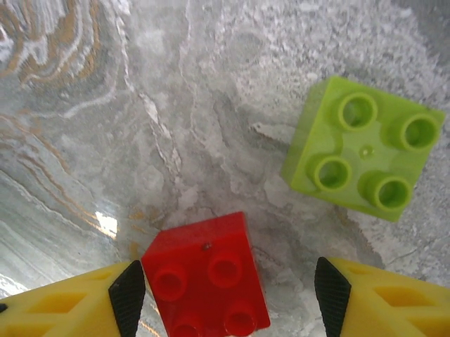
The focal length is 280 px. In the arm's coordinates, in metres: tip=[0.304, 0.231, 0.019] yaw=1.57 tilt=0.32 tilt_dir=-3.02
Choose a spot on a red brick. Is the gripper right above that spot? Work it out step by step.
Red brick: pixel (197, 253)
Going straight down, the gripper lands at: (229, 272)
Error right in the image ≈ -0.009 m
Error up in the image ≈ 0.013 m
Image right, in the arm's axes = (cos(yaw), sin(yaw)) = (cos(1.57), sin(1.57)) = (0.001, 1.000)
Image up, in the arm's axes = (-sin(yaw), cos(yaw)) = (-1.000, 0.001)
Move = error right * image right + error up * image up = -0.009 * (0.001, 1.000) + 0.013 * (-1.000, 0.001) = (-0.013, -0.009) m
Goal = tip + move = (0.304, 0.231) + (-0.013, -0.009) = (0.291, 0.222) m
Length of the move = sqrt((-0.013)^2 + (-0.009)^2) = 0.016 m
Lined up (within 0.02 m)? 0.016 < 0.02, so yes
